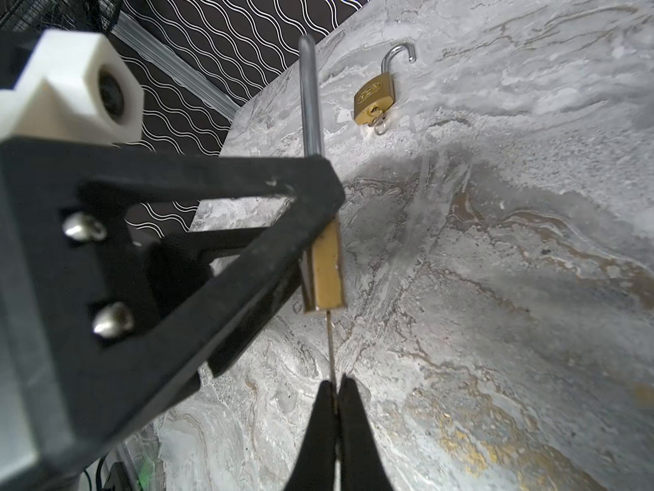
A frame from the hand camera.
Give the 3D distance separating the spot at x=618, y=476 and the spot at x=565, y=47. Use a full sentence.
Measured point to point, the spot at x=618, y=476 and the spot at x=565, y=47 are 9.2 inches apart.

Give the 3D distance separating the spot at x=604, y=343 and the spot at x=296, y=452. Use a full sentence.
Measured point to point, the spot at x=604, y=343 and the spot at x=296, y=452 are 8.4 inches apart.

Give the 3D distance separating the spot at x=163, y=455 and the spot at x=189, y=96. Use a full sentence.
Measured point to point, the spot at x=163, y=455 and the spot at x=189, y=96 are 29.4 inches apart.

Estimate the distance from the camera to the spot at x=296, y=452. Use a full sentence.
The camera is separated from the spot at x=296, y=452 by 8.8 inches.

Tell me if the spot at x=604, y=343 is beyond 11 inches from the camera.
Nope

How far off is the spot at x=163, y=455 from whoever took this picture? Tell me briefly.
The depth of the spot at x=163, y=455 is 14.4 inches.

Check which of the spot at x=189, y=96 and the spot at x=565, y=47 is farther from the camera. Use a full sentence.
In this photo, of the spot at x=189, y=96 and the spot at x=565, y=47, the more distant one is the spot at x=189, y=96.

Looking at this photo, what's the depth of the spot at x=86, y=77? Use a full sentence.
The camera's distance to the spot at x=86, y=77 comes out to 4.1 inches.

